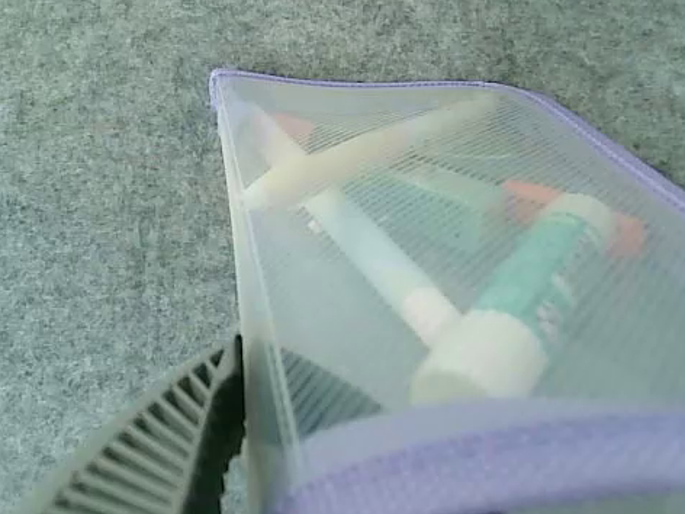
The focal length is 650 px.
From this vantage point, how far off is the point at (582, 105)?
A) 27.1 centimeters
B) 14.9 centimeters
-> A) 27.1 centimeters
what is distance between the point at (113, 169) and the point at (555, 141)
A) 26.2 centimeters
B) 12.0 centimeters
C) 17.8 centimeters
-> C) 17.8 centimeters
Camera-to-point at (555, 141) range?
A) 55.8 centimeters
B) 26.5 centimeters
-> B) 26.5 centimeters
What's the depth to the point at (131, 341)?
A) 39.9 centimeters
B) 25.6 centimeters
-> B) 25.6 centimeters
In three-dimensional space, how far apart are the point at (469, 217) and the point at (131, 341)?
A) 13.9 centimeters
B) 3.1 centimeters
C) 6.5 centimeters
-> A) 13.9 centimeters
Depth check: which is nearer the camera, the point at (469, 217) or the point at (647, 13)?
A) the point at (647, 13)
B) the point at (469, 217)
-> B) the point at (469, 217)
